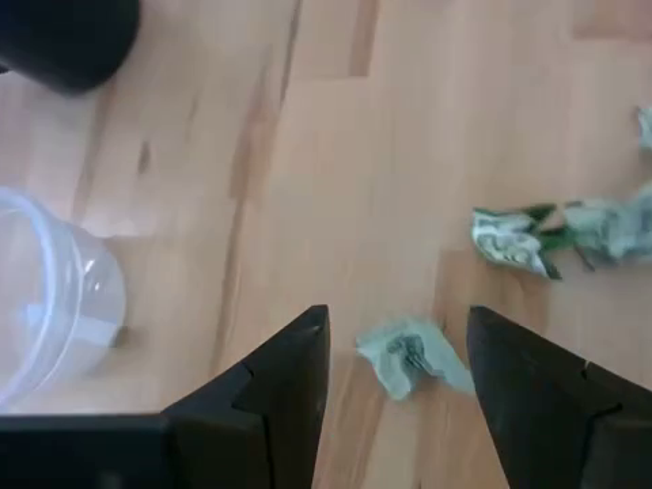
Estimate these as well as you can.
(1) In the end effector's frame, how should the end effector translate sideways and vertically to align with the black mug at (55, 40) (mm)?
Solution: You'd move 175 millimetres to the left and 81 millimetres up.
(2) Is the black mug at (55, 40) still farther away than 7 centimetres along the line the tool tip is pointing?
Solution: Yes.
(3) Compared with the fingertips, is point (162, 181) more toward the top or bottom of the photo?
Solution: Point (162, 181) is nearer the top of the photo than the fingertips.
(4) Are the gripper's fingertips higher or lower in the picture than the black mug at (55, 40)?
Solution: In the picture, the gripper's fingertips appear lower than the black mug at (55, 40).
